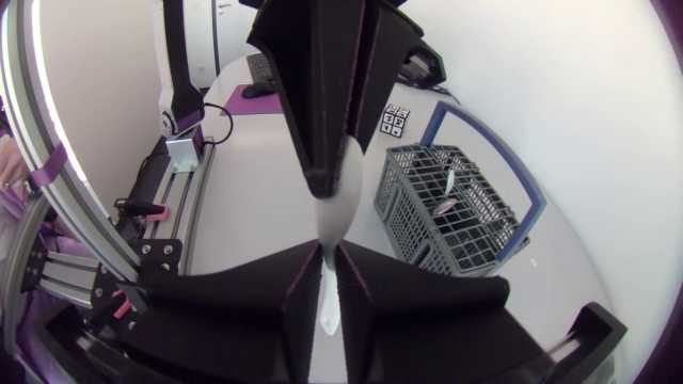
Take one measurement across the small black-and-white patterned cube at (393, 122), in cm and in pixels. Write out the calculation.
Physical size ≈ 8.0 cm
Edges: (389, 135), (399, 106)
Apparent size = sqrt((399 - 389)^2 + (135 - 106)^2) = 31 px
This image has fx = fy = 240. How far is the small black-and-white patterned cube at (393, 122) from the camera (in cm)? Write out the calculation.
Depth = focal length * physical size / apparent size = 240 * 8.0 / 31 = 61.9 cm
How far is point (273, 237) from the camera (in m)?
0.37
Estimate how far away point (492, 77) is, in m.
0.69
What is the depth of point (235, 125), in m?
0.60
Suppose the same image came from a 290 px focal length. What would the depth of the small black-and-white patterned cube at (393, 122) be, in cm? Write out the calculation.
Depth = focal length * physical size / apparent size = 290 * 8.0 / 31 = 74.8 cm
